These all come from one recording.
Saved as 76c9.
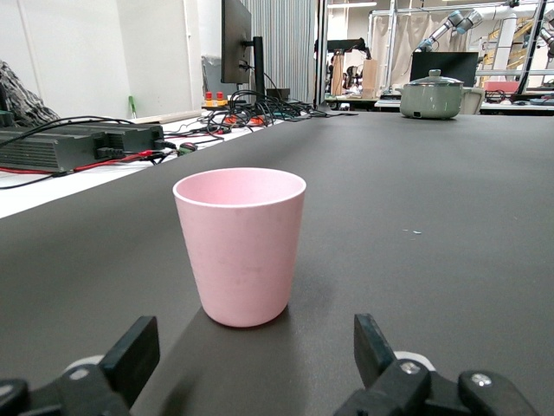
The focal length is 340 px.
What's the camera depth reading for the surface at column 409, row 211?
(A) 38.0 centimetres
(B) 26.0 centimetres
A
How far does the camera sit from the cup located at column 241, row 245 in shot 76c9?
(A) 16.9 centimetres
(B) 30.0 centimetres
A
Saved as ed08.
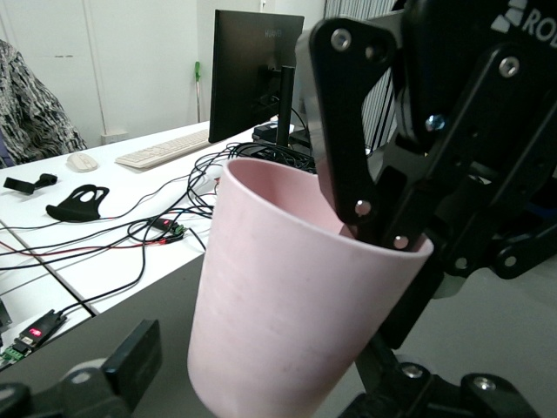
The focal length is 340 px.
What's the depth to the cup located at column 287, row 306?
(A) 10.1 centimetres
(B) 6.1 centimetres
A
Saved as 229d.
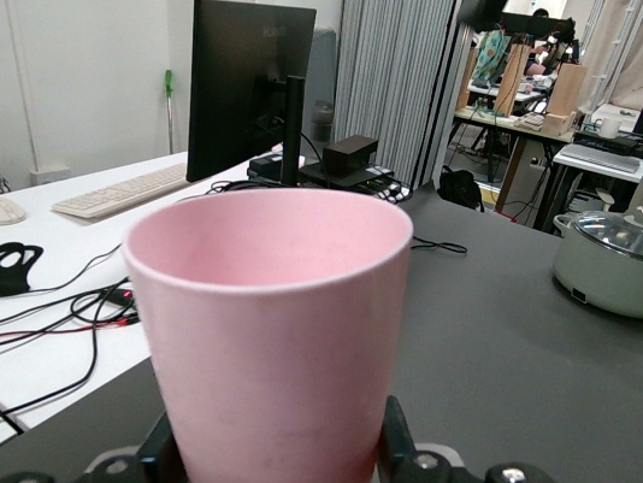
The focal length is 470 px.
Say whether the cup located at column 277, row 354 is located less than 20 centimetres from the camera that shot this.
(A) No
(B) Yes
B
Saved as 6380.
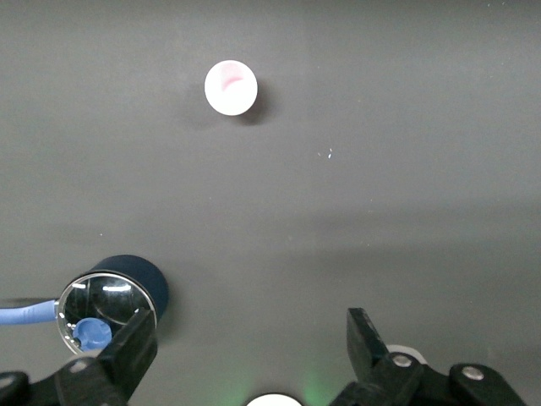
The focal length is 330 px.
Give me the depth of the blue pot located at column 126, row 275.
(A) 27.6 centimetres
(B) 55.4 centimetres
B
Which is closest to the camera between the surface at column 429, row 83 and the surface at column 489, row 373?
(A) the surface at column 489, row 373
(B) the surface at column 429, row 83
A
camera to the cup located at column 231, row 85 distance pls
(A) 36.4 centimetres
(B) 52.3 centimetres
B
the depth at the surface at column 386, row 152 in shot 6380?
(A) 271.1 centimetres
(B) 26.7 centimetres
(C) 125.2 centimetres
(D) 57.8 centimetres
D
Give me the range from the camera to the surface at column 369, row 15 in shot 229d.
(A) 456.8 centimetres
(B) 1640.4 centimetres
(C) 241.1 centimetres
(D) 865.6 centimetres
C
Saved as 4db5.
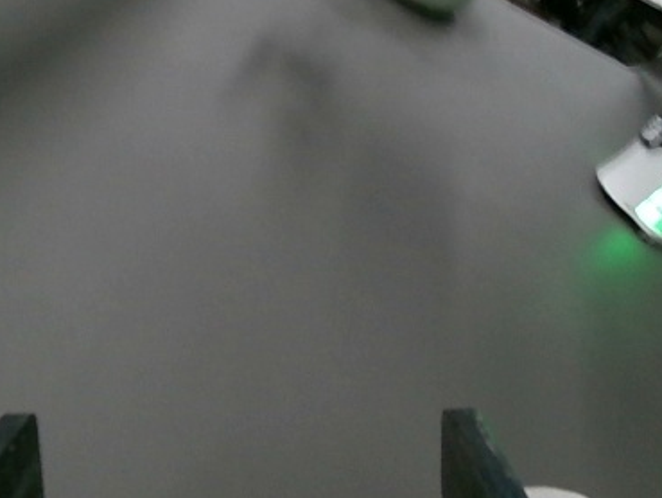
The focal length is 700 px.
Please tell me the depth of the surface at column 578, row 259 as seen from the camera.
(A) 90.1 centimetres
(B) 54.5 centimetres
A
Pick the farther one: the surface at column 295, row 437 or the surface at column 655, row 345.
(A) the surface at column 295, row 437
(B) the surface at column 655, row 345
B
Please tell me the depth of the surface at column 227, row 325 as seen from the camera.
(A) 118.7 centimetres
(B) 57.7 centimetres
B
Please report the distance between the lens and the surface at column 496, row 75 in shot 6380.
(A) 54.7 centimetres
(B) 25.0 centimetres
A
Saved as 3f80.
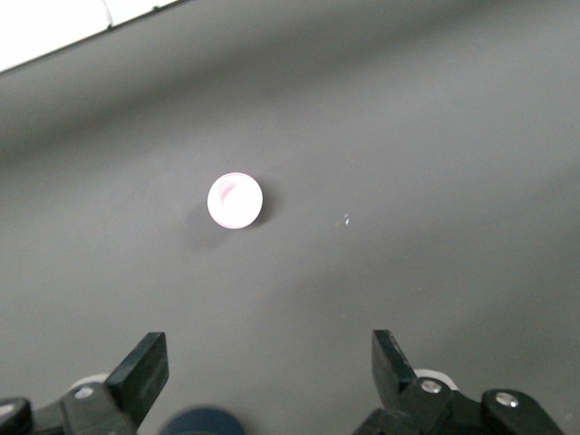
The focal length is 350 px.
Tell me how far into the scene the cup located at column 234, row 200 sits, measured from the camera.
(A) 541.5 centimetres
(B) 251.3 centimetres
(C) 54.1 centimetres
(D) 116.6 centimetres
C
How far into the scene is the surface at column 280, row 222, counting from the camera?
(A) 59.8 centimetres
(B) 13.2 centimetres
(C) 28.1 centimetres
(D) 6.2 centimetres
A
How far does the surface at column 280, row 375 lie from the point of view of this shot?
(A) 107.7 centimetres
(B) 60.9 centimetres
B
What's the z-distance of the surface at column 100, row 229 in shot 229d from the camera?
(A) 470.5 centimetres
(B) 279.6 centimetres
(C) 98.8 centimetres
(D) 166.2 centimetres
C
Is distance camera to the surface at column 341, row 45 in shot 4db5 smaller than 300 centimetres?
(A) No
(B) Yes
B
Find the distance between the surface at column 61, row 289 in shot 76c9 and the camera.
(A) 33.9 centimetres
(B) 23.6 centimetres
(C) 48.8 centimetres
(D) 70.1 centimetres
B
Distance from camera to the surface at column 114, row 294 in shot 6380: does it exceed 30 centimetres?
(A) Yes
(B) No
A
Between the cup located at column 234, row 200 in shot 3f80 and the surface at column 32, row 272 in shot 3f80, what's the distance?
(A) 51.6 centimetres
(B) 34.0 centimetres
B
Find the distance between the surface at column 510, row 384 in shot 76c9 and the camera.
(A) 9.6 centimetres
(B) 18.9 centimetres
A
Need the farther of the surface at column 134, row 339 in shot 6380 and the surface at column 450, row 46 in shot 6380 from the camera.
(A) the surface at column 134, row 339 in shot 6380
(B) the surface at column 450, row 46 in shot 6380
B
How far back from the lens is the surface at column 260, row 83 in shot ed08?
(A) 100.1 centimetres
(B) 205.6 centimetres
A
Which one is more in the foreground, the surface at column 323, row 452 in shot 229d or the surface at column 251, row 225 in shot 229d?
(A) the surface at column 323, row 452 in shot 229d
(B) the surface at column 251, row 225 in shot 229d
A
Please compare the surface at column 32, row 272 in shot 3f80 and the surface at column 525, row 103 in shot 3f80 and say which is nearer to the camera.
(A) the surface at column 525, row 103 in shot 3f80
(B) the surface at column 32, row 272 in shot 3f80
B
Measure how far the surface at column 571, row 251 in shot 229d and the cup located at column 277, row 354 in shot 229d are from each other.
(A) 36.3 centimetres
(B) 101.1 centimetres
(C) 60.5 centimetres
B
